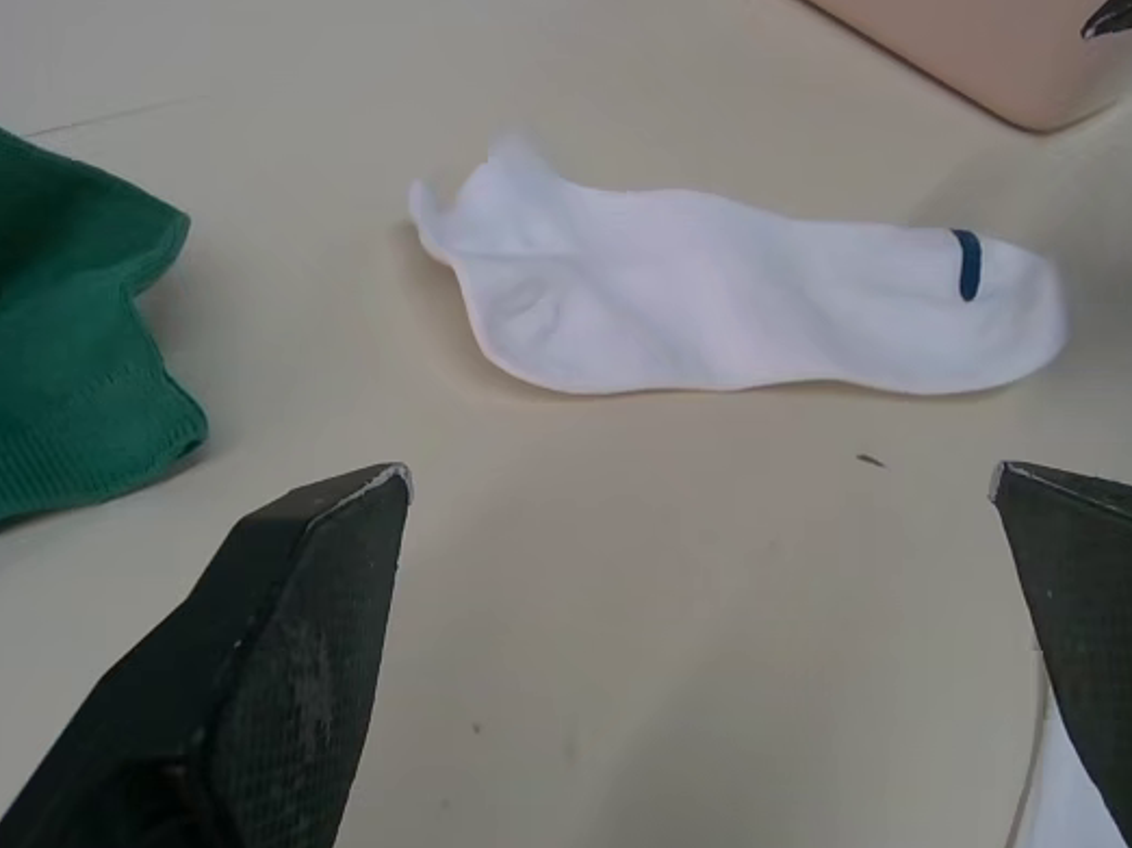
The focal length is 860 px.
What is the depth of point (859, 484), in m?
0.221
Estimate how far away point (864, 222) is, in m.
0.313
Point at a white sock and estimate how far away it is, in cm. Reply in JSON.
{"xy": [595, 289], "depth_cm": 24.8}
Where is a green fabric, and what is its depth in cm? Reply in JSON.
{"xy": [59, 413], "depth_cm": 16.2}
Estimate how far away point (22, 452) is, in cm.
15.7
